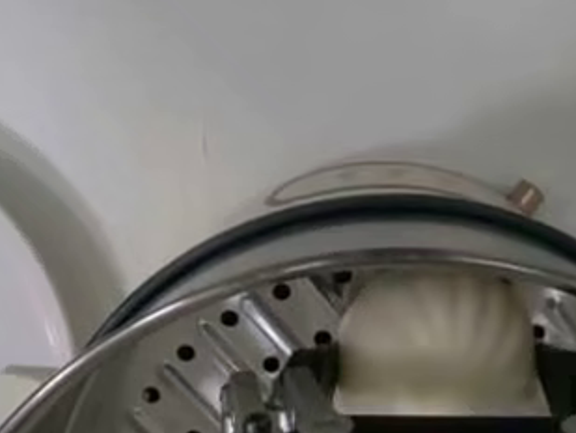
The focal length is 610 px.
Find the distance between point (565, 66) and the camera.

about 34.7 cm

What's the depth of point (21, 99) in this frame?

about 38.5 cm

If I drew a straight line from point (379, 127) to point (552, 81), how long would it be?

about 11.0 cm

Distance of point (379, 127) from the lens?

about 36.7 cm

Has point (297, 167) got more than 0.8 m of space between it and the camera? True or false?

false

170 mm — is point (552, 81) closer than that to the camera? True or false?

false

